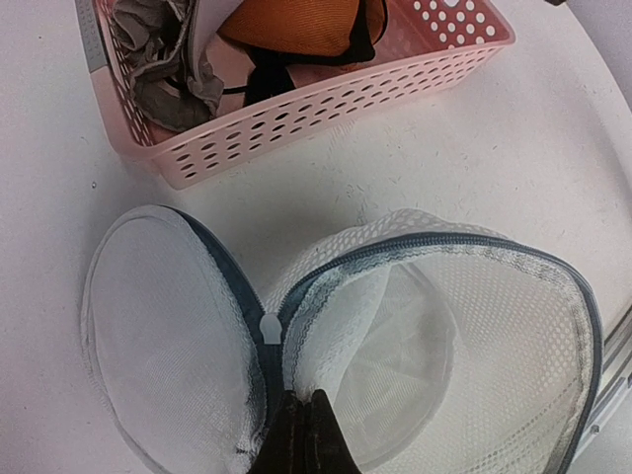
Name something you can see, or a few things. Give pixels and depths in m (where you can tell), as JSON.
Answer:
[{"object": "orange garment", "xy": [296, 25], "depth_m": 0.207}, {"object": "pink lattice basket", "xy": [326, 94]}]

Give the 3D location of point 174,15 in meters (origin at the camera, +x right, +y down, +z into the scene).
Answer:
(-0.086, -0.140, 0.175)

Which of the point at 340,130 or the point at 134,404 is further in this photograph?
the point at 340,130

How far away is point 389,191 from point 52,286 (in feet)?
0.841

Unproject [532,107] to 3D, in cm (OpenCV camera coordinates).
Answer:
(25.1, -13.9, 30.2)

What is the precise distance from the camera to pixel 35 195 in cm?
19.6

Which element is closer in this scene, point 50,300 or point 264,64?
point 50,300

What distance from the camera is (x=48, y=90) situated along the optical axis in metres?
0.210

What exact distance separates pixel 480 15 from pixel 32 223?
390 millimetres

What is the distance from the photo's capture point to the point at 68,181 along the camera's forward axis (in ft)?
0.666

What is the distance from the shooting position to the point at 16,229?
18.8cm

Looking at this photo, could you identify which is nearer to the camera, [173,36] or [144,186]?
[173,36]

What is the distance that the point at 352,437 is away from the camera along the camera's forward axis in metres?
0.190

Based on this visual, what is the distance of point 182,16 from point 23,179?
0.173 meters

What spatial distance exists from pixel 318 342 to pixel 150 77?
0.190 meters

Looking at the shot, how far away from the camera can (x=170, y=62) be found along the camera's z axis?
182 mm

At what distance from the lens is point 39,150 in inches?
7.94

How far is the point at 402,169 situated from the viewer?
0.252 metres
